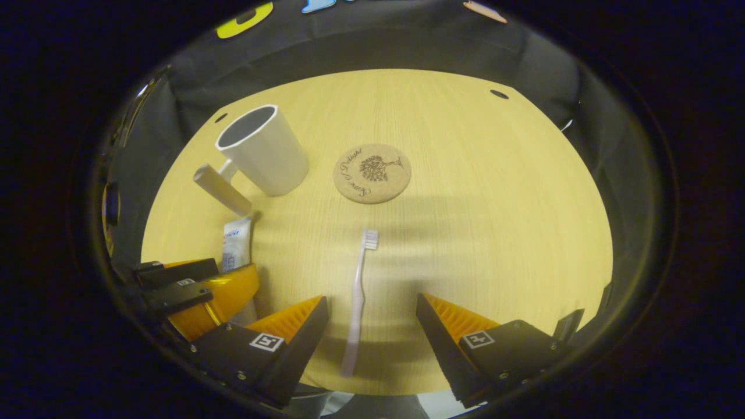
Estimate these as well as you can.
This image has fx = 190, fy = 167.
Suppose a cable pulls the toothpaste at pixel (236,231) and the cup toward the lens at the same speed. Does the cup arrive first?
Answer: yes
Would the toothpaste lead if the cup and the toothpaste got reeled in toward the camera together?
Answer: no
Cropping slivers off the image's upper edge, which object is lost sooner, the cup or the toothpaste?
Answer: the cup
